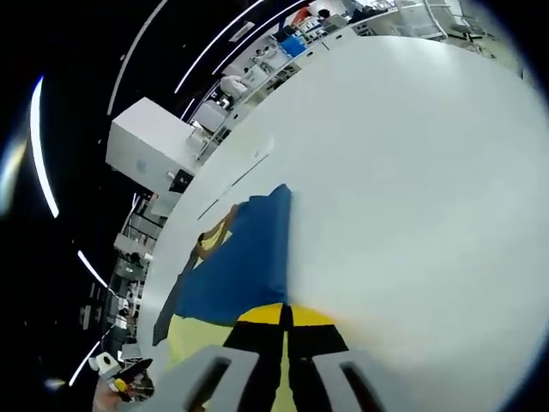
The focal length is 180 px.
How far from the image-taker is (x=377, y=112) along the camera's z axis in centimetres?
16.7

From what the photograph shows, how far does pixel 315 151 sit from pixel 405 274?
0.594ft

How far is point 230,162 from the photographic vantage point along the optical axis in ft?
1.707

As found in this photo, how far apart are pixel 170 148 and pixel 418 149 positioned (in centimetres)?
300.7

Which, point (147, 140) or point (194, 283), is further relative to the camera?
point (147, 140)

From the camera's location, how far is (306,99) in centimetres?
34.8

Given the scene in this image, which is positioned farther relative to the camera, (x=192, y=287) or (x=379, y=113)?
(x=192, y=287)

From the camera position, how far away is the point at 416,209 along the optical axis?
10.0cm

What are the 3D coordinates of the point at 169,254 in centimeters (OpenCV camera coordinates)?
(-48.4, 14.5, 64.8)

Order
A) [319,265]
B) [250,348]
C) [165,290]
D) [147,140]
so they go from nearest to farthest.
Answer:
[250,348] < [319,265] < [165,290] < [147,140]

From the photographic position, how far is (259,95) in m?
2.265

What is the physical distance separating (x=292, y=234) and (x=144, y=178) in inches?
133.85

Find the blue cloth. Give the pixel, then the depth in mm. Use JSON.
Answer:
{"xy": [240, 257], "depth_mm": 197}

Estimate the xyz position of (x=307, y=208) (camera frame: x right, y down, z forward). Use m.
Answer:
(0.023, -0.012, 0.180)

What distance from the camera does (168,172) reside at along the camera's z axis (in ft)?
7.568

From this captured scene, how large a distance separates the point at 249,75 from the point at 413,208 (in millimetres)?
2223

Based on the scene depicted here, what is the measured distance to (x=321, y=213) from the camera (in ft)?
0.538

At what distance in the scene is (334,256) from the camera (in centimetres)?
13.3
